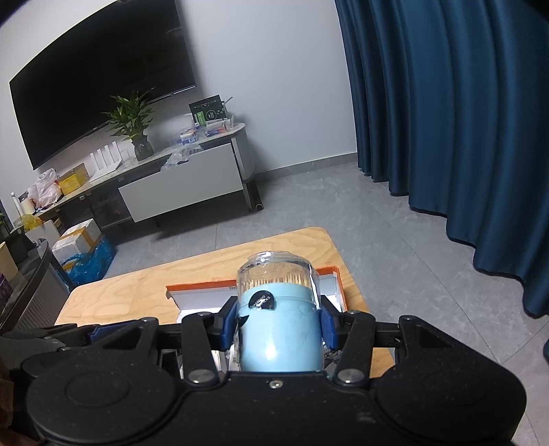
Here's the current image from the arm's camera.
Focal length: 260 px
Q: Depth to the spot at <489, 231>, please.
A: 0.632 m
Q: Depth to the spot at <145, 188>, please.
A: 1.075 m
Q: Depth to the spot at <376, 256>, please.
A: 0.907 m
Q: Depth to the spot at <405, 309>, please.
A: 0.687 m
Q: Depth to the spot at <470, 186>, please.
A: 0.719 m
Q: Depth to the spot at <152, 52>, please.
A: 1.018 m
